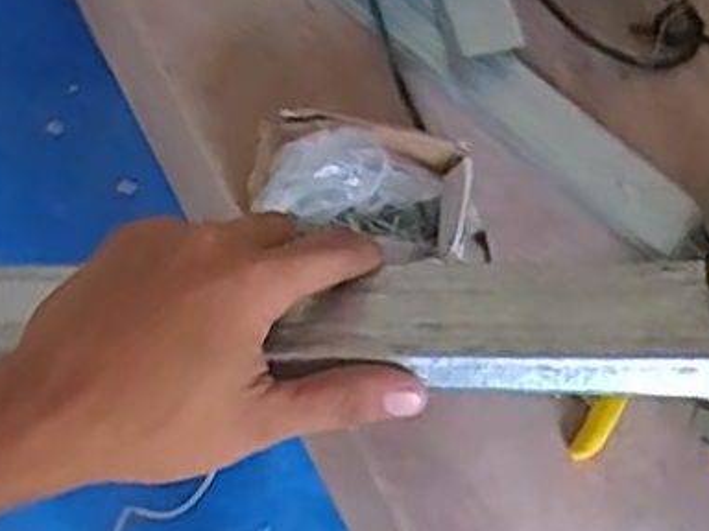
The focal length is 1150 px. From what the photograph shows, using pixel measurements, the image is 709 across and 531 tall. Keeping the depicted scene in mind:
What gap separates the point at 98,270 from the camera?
410 millimetres

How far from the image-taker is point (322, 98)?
874 millimetres

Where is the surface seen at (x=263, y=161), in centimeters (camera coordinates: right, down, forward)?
(-6.3, -7.0, 77.4)

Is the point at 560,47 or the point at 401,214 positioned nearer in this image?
the point at 401,214

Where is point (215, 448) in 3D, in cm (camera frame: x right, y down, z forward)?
(-4.8, 6.3, 39.3)

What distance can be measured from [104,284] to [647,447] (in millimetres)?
511

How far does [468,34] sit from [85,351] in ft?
1.839

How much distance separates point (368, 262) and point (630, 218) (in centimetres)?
47.9

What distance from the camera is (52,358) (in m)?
0.378

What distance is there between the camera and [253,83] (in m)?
0.870

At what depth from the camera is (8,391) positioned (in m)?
0.366

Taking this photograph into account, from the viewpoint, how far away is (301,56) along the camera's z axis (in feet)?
2.926

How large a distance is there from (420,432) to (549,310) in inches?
16.15

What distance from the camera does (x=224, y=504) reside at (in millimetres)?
1424

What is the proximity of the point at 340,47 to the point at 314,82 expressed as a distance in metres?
0.040

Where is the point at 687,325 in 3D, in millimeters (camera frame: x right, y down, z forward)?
(110, 20, 408)

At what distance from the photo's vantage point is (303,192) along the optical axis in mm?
763

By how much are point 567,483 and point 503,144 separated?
9.92 inches

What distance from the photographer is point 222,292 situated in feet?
1.275
